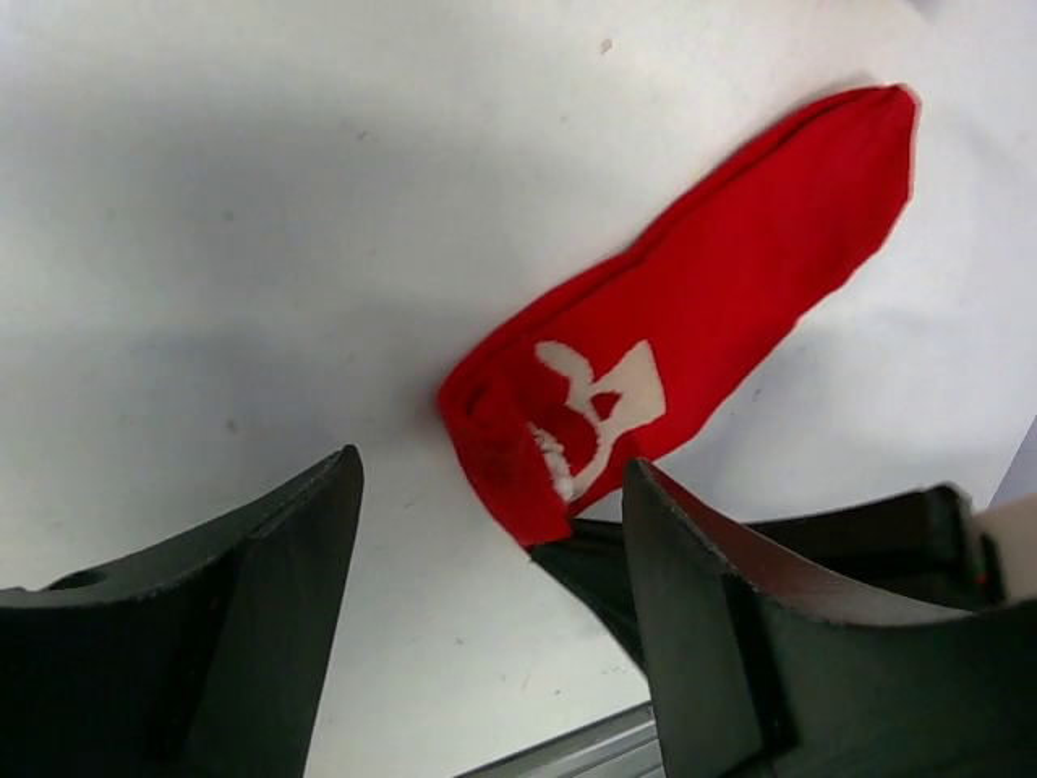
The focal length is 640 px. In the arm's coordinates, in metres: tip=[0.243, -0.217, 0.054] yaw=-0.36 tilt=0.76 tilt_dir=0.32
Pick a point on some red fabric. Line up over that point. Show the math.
Red fabric: pixel (742, 255)
Spot straight below the gripper: (404, 401)
Error right in the picture ≈ 0.132 m
Error up in the picture ≈ 0.028 m
Picture right, in the arm's axes = (cos(yaw), sin(yaw)) = (cos(-0.36), sin(-0.36)) = (0.936, -0.352)
Picture up, in the arm's axes = (-sin(yaw), cos(yaw)) = (0.352, 0.936)
Move = error right × picture right + error up × picture up = 0.132 × (0.936, -0.352) + 0.028 × (0.352, 0.936) = (0.133, -0.020) m
New position = tip + move = (0.243, -0.217) + (0.133, -0.020) = (0.376, -0.237) m
Length of the move = √(0.133² + (-0.020)²) = 0.134 m
Already lined up (within 0.02 m)? 0.134 ≥ 0.02, so no
